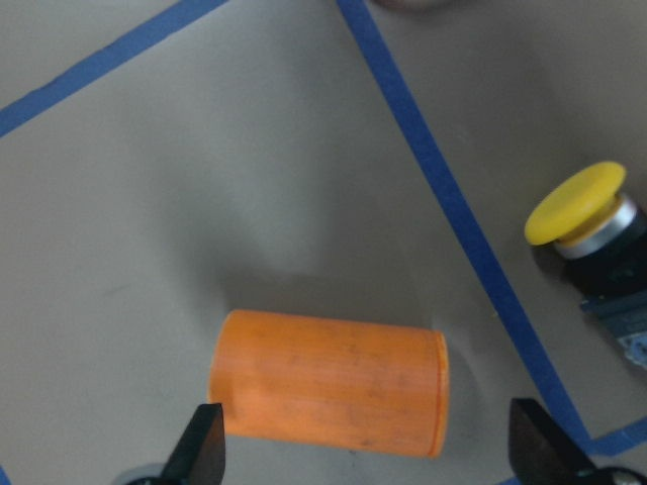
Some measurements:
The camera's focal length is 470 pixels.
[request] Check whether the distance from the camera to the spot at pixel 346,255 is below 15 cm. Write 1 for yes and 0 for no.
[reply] 0
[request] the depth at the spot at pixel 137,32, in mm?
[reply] Roughly 194 mm.
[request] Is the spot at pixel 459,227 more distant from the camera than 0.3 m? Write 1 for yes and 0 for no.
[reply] 0
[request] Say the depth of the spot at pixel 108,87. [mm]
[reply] 197 mm, roughly.
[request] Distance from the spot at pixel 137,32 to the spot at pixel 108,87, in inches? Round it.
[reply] 1 in
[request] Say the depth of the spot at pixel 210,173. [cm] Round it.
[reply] I'd say 20 cm.
